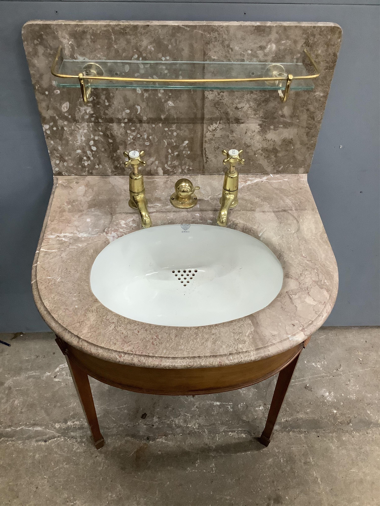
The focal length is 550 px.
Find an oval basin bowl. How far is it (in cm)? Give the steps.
Pixel: (186, 276)
Edges: (90, 277), (281, 274)
Apparent span = √((281 − 90)² + (277 − 274)²) = 191 px
Actual span ≈ 46.8 cm
Depth = focal length × actual span / apparent span = 550 × 46.8 / 191 = 134.8 cm
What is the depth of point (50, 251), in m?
1.220
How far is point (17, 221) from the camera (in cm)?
158.4
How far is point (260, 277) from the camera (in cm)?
130.4
